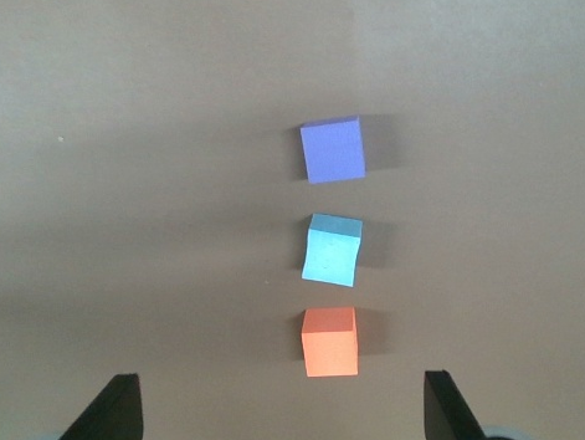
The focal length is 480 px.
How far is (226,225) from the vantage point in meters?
0.611

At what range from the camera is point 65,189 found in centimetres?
63.0

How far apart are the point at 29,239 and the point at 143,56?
30.1 cm

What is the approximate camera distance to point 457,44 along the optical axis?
0.499m

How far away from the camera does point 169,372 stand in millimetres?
699

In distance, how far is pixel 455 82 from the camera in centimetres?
51.2

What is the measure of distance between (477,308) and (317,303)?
20.2 cm

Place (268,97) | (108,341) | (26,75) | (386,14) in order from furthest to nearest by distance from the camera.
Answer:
(108,341), (26,75), (268,97), (386,14)

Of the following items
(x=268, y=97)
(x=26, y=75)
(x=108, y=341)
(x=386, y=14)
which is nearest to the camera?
(x=386, y=14)

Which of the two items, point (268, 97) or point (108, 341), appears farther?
point (108, 341)

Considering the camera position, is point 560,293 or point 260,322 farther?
point 260,322

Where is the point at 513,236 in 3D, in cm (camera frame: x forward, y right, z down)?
(55.7, 26.2, 2.0)

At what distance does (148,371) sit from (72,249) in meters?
0.203

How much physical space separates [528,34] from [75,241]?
0.605m

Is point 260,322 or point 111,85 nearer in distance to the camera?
point 111,85

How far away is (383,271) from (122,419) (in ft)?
1.599

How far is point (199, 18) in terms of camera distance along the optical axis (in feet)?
1.749

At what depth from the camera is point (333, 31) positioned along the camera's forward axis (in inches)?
20.29

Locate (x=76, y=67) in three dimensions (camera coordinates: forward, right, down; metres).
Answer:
(0.574, -0.256, -0.181)

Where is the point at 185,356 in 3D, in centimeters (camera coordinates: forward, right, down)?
(68.6, -14.9, 19.0)

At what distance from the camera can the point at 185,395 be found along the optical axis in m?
0.709

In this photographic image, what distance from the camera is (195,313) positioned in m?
0.660

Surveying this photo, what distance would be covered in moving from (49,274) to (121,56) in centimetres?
31.8
